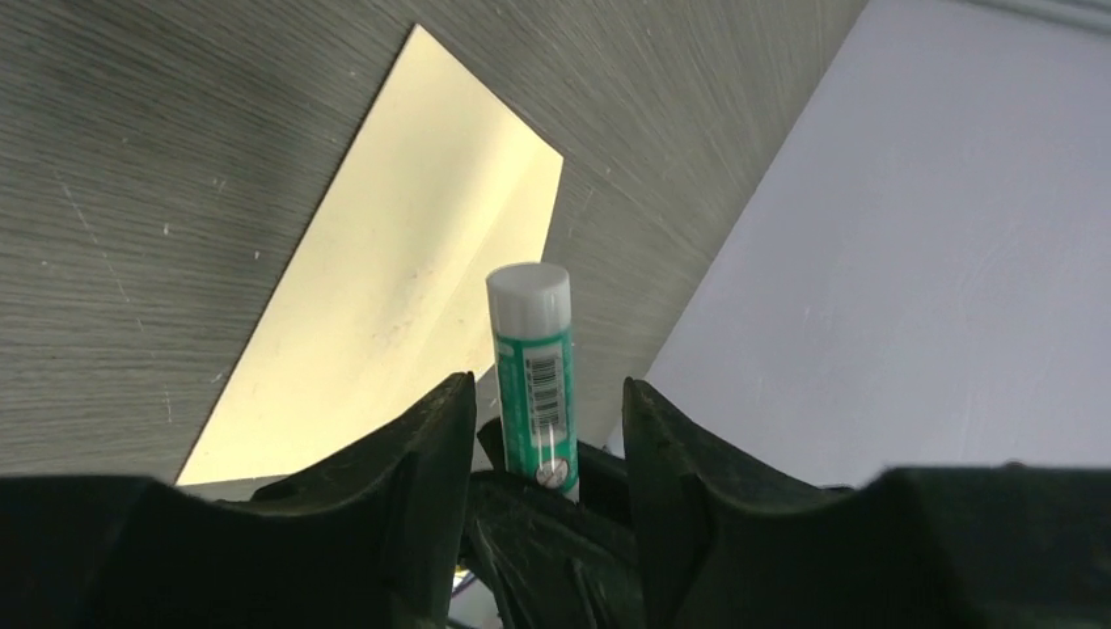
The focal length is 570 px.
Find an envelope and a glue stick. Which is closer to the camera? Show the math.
Envelope: at (434, 212), depth ~ 28.0 cm
Glue stick: at (526, 287), depth ~ 11.9 cm
Depths: 11.9 < 28.0
Closer: glue stick
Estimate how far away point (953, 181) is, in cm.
65.1
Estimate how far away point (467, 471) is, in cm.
13.7
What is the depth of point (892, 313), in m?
0.67
